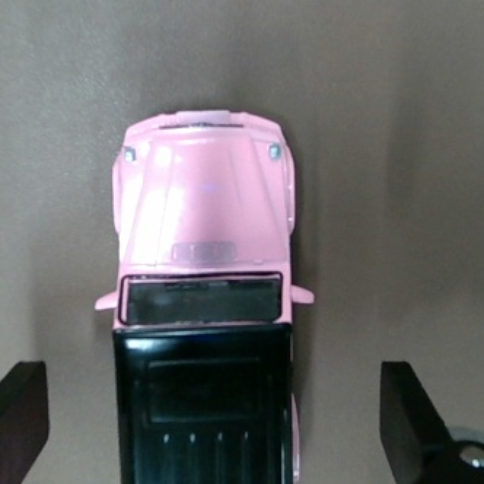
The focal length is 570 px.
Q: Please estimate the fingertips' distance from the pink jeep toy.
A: 36 mm
